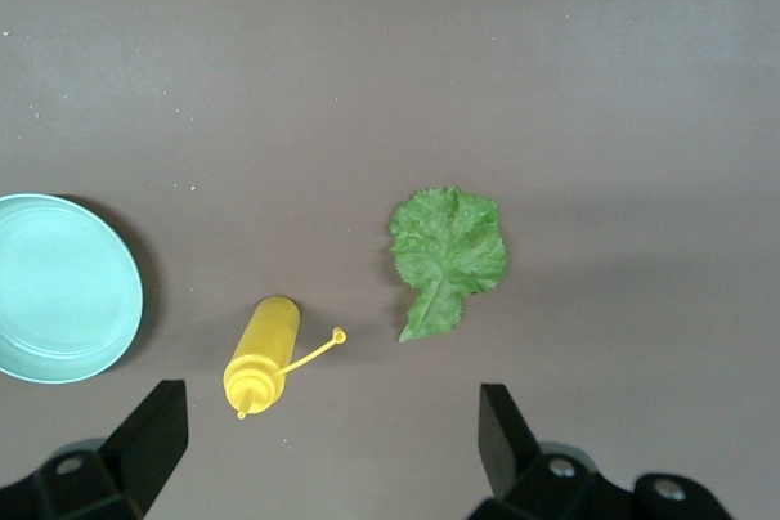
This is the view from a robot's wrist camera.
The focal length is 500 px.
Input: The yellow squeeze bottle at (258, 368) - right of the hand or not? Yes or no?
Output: no
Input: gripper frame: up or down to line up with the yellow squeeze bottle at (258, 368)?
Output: down
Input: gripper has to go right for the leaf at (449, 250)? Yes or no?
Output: yes
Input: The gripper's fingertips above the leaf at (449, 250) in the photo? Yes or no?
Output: no
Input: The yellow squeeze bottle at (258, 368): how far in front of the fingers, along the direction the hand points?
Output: ~8.2 inches
